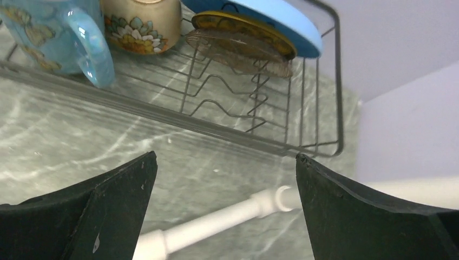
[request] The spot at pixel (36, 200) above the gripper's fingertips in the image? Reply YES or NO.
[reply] NO
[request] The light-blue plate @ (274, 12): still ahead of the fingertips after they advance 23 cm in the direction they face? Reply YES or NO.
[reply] NO
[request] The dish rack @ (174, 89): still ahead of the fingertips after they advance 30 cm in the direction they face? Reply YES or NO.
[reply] NO
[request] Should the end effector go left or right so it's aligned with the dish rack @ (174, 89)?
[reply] left
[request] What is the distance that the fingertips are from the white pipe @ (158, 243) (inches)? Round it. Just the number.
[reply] 6
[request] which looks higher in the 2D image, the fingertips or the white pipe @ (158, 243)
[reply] the fingertips
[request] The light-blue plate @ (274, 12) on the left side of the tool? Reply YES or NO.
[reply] NO
